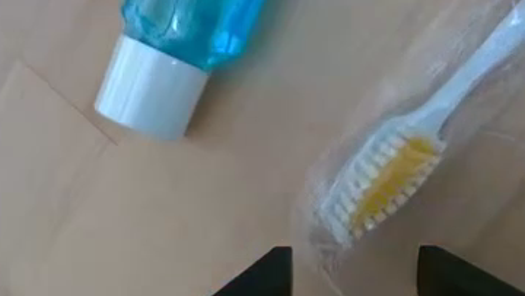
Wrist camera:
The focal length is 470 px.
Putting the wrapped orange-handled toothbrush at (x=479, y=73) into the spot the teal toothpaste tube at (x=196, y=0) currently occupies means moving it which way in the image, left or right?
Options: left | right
left
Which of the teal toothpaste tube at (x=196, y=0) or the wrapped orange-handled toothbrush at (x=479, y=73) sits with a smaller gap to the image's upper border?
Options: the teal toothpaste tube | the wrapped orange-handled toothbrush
the teal toothpaste tube
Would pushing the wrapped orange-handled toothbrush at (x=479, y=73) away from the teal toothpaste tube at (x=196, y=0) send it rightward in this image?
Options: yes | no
yes
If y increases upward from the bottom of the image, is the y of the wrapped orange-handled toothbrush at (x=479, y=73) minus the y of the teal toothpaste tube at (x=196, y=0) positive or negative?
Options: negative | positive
negative
